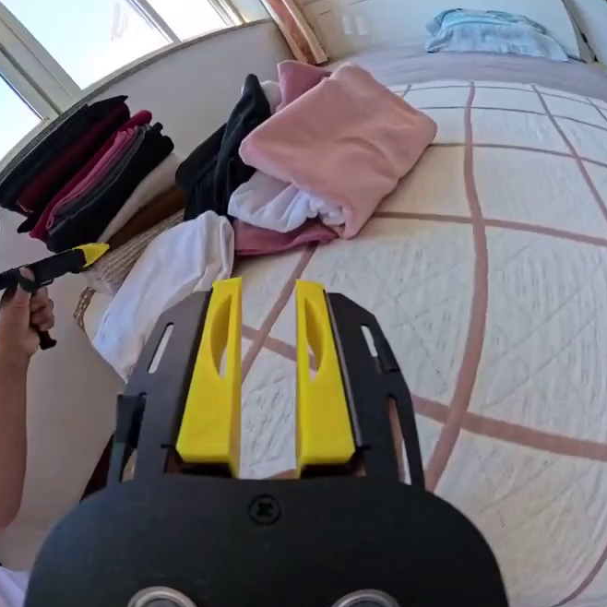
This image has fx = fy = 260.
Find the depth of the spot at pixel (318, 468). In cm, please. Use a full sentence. The spot at pixel (318, 468) has a depth from the camera of 5.9 cm.
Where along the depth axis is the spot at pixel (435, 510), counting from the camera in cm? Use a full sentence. The z-distance from the camera to the spot at pixel (435, 510) is 4.4 cm.
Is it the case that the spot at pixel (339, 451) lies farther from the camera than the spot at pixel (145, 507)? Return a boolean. true
